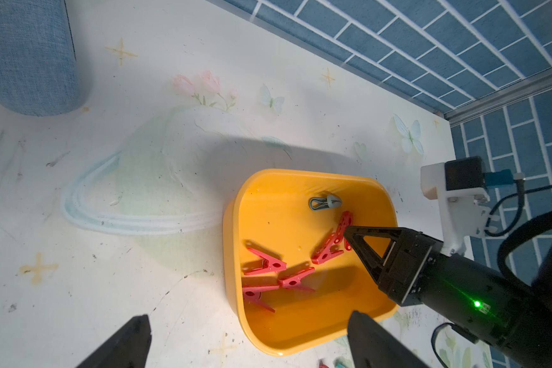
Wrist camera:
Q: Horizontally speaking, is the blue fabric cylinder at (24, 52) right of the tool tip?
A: No.
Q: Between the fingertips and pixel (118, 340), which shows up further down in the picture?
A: In the picture, pixel (118, 340) appears further down.
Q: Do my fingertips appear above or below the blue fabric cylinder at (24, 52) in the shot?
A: The fingertips appear below the blue fabric cylinder at (24, 52) in the shot.
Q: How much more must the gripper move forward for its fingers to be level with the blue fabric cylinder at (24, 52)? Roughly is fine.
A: The blue fabric cylinder at (24, 52): 135mm.
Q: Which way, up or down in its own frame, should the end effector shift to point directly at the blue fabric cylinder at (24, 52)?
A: You'd move up.
